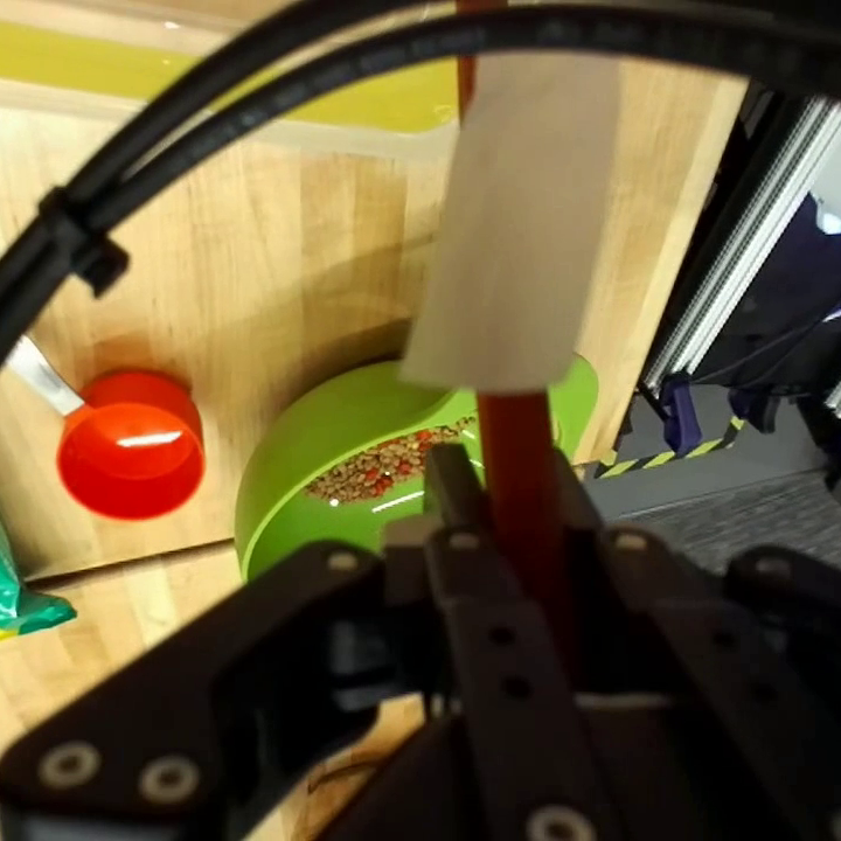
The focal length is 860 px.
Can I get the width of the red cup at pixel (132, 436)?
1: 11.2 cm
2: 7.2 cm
2: 7.2 cm
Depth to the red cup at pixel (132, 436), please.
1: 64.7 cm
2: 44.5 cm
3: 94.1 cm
2: 44.5 cm
